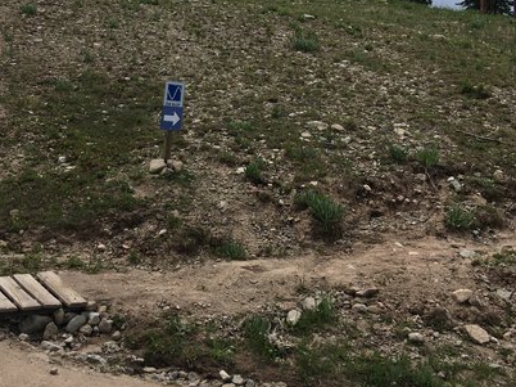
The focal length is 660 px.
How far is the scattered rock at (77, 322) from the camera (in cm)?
621.1
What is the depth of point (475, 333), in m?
6.45
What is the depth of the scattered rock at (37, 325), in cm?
616.0
